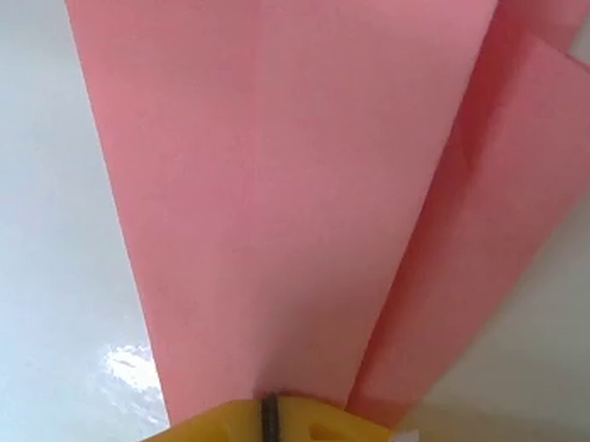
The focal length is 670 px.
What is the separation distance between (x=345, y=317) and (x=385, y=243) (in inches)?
0.44

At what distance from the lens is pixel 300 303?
87 mm

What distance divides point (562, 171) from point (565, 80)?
10mm

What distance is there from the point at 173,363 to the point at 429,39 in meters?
0.06

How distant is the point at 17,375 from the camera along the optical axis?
0.347 ft

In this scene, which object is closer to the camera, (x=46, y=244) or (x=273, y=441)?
(x=273, y=441)

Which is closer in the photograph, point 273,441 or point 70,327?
point 273,441

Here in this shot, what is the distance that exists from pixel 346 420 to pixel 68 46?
2.54 inches

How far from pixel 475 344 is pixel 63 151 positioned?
63 millimetres

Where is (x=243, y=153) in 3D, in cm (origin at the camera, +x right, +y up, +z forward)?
(-0.7, 0.9, 8.8)

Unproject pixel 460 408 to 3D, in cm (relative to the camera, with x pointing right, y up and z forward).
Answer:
(2.0, -2.3, 8.5)

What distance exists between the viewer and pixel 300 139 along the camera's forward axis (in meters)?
0.08

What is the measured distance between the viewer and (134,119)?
9.3 cm

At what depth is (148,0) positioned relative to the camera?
0.09 meters

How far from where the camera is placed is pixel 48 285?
0.10 m

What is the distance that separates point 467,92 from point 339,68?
0.59 inches

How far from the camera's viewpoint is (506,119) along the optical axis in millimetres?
76

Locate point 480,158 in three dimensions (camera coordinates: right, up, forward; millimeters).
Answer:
(21, 7, 77)

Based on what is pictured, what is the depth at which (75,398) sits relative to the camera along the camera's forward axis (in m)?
0.10

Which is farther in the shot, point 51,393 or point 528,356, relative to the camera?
point 51,393

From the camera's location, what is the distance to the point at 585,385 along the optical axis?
81mm
